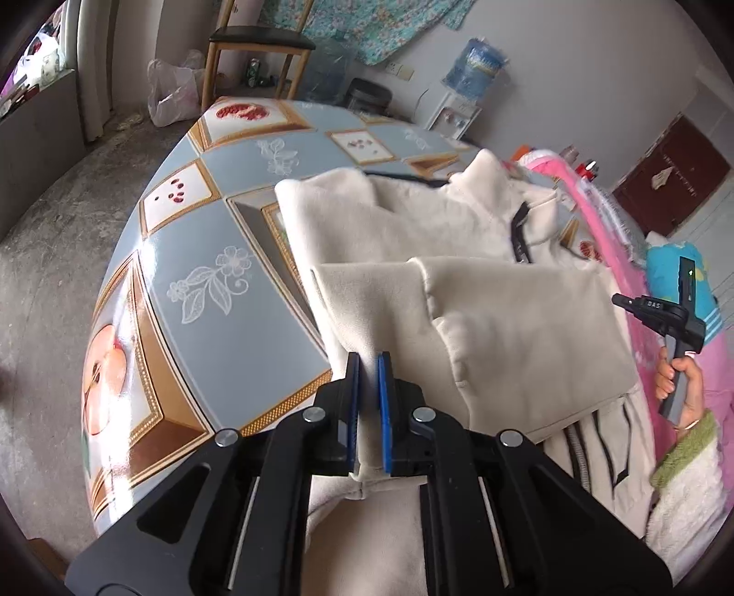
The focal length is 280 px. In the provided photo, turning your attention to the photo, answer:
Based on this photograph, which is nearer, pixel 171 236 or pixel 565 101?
pixel 171 236

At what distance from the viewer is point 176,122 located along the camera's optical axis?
2.715 feet

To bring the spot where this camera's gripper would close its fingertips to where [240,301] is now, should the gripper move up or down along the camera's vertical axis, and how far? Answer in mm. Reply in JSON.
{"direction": "up", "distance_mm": 29}

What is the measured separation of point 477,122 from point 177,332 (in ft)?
6.836

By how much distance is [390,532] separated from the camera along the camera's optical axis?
107mm

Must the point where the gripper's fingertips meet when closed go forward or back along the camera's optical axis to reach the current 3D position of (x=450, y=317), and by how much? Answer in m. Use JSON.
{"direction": "forward", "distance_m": 0.044}

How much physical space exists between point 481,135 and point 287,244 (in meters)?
2.049

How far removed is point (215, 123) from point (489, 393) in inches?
13.74

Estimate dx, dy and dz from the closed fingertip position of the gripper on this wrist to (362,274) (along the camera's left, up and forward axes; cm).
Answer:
(0.3, 4.4, 2.5)

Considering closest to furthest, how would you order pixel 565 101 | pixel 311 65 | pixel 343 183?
pixel 343 183, pixel 311 65, pixel 565 101

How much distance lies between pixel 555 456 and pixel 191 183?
1.200 ft

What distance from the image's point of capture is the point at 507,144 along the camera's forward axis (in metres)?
1.745

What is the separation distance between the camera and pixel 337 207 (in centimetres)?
18.2

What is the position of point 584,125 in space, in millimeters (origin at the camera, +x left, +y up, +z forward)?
(-1765, 1363, 1491)

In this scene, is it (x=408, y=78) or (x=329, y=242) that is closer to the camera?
(x=329, y=242)

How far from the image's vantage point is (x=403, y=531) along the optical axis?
11.0cm

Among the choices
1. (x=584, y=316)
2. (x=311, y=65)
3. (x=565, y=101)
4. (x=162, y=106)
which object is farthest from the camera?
(x=565, y=101)

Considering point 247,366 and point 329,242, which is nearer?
point 247,366

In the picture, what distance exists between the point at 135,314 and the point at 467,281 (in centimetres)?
22.3

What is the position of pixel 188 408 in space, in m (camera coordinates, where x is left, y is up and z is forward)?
(0.089, -0.057, 0.109)

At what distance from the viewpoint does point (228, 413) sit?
11.7 centimetres

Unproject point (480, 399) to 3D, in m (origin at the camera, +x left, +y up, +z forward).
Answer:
(-0.067, -0.065, 0.152)

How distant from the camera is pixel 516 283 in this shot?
23.0 centimetres

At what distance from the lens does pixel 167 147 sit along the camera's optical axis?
2.461ft

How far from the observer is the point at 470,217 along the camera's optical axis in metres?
0.269

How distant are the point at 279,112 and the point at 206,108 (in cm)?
91.6

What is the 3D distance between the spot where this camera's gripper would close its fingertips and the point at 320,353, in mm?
36
